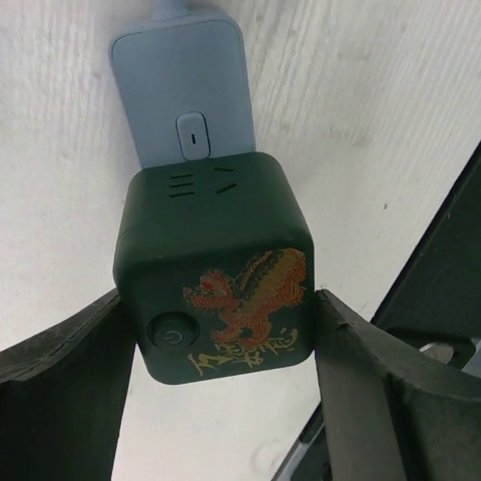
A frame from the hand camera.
For alignment with the pale blue power strip, is a rightward move of the end effector required?
Answer:
No
For alignment with the dark green cube adapter, what lateral step should the arm take? (in centimetres) Leave out the unit. Use signs: + is right.
Answer:
-0.2
Measured only along the gripper's pointing direction, how far away from the fingertips is the pale blue power strip? (in centimetres) Leave out the unit.
Answer:
6.2
At what distance from the camera does the dark green cube adapter appear? (in centimetres) Leave out the unit.
Answer:
12.1
